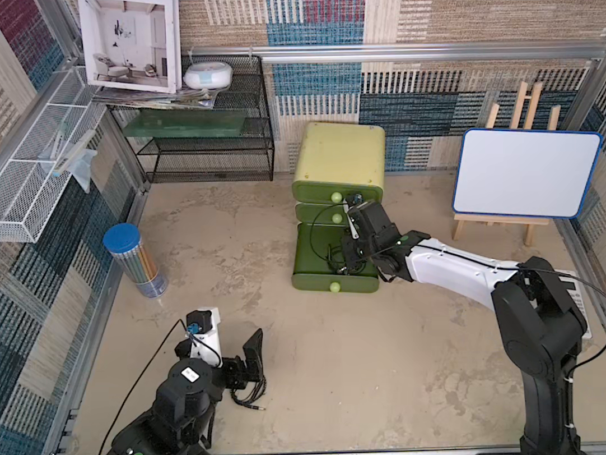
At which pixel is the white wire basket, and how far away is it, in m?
(17, 208), 0.713 m
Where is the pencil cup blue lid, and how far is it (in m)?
(124, 241), 0.849 m
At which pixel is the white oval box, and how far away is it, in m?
(209, 74), 0.877 m
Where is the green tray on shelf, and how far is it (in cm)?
(200, 123), 100.4 cm
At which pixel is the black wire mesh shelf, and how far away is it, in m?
(215, 133), 0.958 m
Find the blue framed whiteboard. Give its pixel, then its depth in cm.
(491, 169), 98.0 cm
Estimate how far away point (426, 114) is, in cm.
113.0
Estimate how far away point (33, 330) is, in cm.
82.0
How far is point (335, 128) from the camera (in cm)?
101.6
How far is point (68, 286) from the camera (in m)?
0.919
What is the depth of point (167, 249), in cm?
108.3
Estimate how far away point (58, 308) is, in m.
0.889
